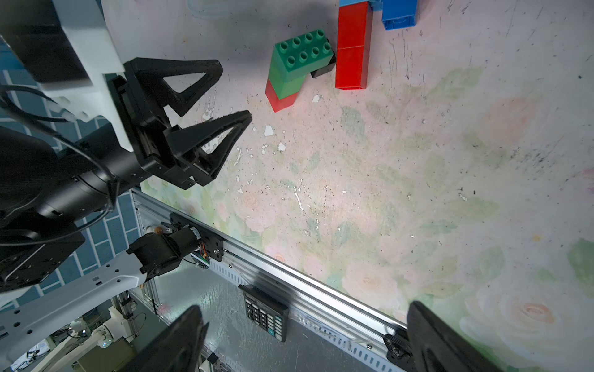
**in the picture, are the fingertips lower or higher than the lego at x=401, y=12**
Lower

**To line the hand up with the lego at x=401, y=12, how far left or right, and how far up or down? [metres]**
Right: 0.100 meters and up: 0.145 meters

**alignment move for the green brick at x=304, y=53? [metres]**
Right: 0.002 meters and up: 0.113 meters

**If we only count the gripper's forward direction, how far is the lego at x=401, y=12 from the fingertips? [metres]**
0.203 meters

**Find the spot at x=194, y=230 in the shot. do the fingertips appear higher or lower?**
Lower

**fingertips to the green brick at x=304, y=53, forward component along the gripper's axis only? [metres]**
0.215 meters

